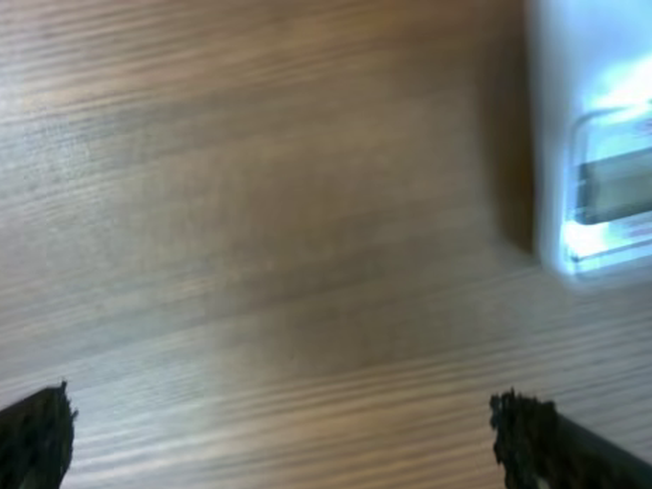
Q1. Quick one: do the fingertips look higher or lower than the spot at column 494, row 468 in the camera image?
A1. higher

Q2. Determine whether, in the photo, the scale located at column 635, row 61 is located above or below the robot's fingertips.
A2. above

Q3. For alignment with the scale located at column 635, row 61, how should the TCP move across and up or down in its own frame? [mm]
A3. right: 107 mm, up: 64 mm

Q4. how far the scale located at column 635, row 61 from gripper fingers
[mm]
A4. approximately 150 mm

